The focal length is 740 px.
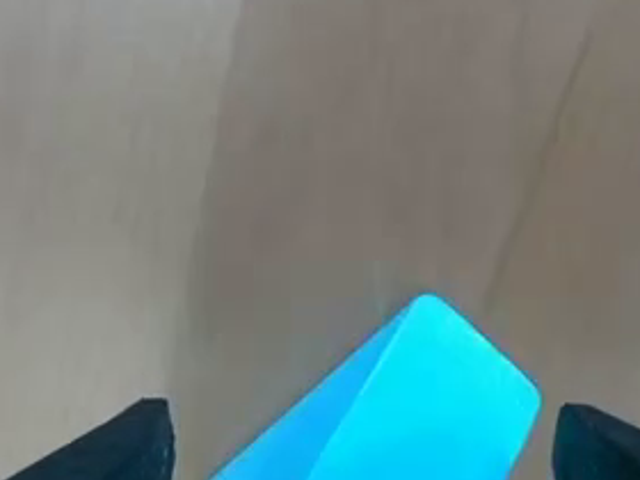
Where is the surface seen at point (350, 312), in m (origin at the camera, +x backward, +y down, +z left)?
(-0.119, 0.012, -0.005)

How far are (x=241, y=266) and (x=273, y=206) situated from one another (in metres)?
0.011

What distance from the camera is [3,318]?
0.399ft

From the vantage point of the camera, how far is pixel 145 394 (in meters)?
0.126

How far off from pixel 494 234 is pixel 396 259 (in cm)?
1.5

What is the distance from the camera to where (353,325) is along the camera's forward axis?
0.120 meters

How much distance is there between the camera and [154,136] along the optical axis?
4.37 inches

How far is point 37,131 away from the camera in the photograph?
11.1cm

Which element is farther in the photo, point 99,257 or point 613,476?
point 99,257

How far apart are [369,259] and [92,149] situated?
45mm

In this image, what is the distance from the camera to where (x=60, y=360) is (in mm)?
124

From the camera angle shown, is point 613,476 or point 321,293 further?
point 321,293

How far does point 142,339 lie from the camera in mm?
122

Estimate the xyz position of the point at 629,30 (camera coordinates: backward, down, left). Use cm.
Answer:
(-10.4, -2.8, -4.2)

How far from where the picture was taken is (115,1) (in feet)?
0.344

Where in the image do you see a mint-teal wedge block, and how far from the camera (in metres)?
(376,451), 0.104 metres

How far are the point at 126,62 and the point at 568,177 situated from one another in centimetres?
6.6
